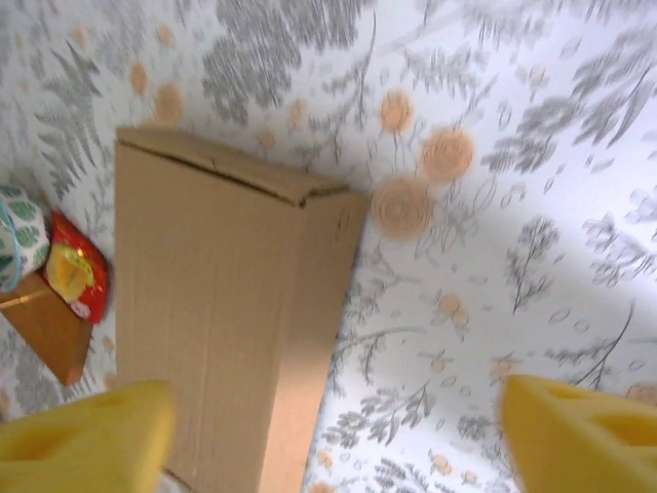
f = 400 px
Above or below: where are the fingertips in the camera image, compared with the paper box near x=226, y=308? below
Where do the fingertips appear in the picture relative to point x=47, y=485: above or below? above
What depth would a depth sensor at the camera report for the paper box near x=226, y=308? 25.6 centimetres
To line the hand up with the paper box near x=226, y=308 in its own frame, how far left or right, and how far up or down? left by 6.7 centimetres; down by 7.2 centimetres
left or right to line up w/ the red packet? left
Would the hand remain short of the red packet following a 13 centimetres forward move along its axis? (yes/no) yes
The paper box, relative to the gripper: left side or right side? left
